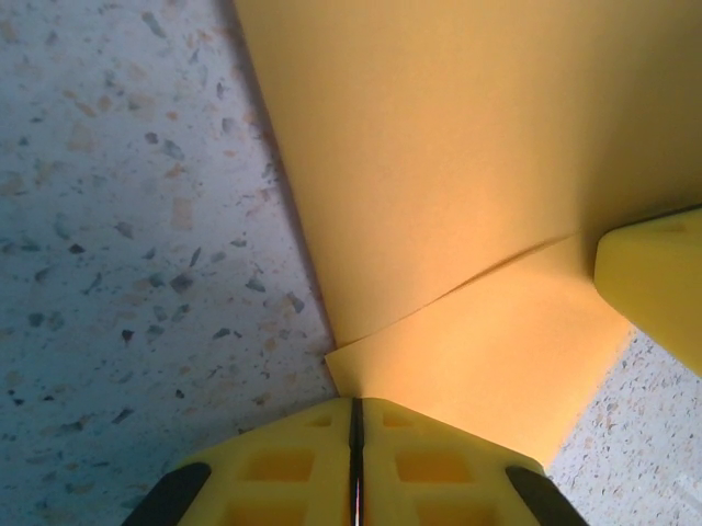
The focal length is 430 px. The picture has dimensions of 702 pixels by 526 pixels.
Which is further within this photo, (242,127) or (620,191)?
(620,191)

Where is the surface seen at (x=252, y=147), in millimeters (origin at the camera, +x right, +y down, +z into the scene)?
(-17, -19, 72)

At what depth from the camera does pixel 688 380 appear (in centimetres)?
17.3

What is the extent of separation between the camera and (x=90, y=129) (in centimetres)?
6.1

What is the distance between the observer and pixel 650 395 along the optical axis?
0.160 m

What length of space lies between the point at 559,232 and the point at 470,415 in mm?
51

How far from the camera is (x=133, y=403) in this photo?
0.072 metres

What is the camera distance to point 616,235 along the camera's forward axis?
0.304 ft

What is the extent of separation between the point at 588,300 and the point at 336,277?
7.4 centimetres

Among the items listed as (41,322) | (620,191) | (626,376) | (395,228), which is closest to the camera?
(41,322)

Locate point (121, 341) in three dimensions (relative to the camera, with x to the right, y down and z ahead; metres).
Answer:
(-0.037, 0.013, 0.069)

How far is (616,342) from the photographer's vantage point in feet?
0.441

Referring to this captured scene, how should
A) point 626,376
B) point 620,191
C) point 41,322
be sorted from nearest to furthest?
point 41,322, point 620,191, point 626,376

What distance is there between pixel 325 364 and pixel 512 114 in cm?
6.6

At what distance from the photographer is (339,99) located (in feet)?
0.242

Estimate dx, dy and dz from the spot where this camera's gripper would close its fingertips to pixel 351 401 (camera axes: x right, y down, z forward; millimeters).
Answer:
(-1, -6, -8)

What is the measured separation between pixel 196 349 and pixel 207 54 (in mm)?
49

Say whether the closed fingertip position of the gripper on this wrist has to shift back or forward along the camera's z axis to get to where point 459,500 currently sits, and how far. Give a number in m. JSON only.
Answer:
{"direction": "back", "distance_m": 0.037}

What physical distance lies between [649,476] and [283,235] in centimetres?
19.2

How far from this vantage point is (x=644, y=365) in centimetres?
15.3

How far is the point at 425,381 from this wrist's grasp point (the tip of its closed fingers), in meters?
0.018

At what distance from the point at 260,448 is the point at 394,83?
6.7 centimetres

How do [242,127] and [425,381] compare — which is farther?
[425,381]

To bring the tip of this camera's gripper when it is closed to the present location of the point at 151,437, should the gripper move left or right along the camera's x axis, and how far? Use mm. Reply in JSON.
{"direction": "left", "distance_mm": 36}

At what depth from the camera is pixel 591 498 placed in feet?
0.511

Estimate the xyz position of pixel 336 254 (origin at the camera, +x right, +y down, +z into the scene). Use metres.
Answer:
(-0.003, -0.001, 0.082)

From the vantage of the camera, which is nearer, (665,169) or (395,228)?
(395,228)
